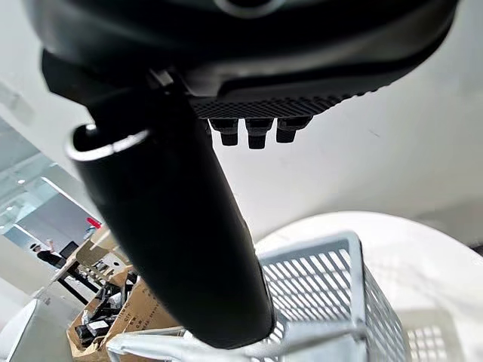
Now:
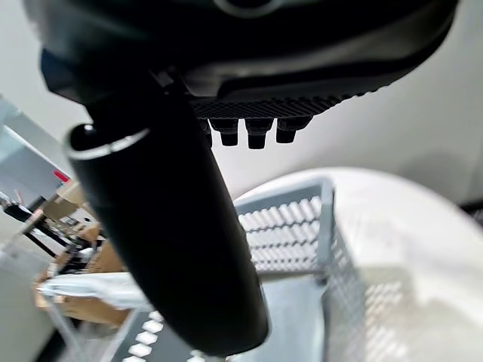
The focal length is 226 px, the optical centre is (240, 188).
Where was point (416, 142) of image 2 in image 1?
[434, 178]
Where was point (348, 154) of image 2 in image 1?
[368, 194]
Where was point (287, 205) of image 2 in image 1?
[314, 256]
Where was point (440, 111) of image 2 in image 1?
[452, 149]
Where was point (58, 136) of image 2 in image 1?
hidden
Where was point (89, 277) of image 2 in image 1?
[157, 339]
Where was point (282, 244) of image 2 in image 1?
[315, 293]
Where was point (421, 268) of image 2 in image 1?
[456, 312]
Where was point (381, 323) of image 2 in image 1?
out of view
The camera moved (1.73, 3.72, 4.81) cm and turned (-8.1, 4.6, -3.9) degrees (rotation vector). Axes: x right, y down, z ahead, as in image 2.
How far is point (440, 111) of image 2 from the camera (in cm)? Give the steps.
In image 1: (452, 149)
Lens distortion: small
Corrected for the turn = (452, 149) rotated by (8.1, -4.6, 3.9) degrees = (429, 133)
Shift in y = 133 - 111 = 22 px
Pixels from centre = 133 - 188 = -55 px
Depth = (focal length * move down - pixels from centre * move ahead) / shift = (226 * 3.72 - (-55) * 4.81) / 22 = (840.72 - (-264.55)) / 22 = 1105.27 / 22 = 50.2 cm
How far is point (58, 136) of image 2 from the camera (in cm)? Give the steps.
In image 1: hidden, so can't triangulate
Depth by eye: about 64.9 cm
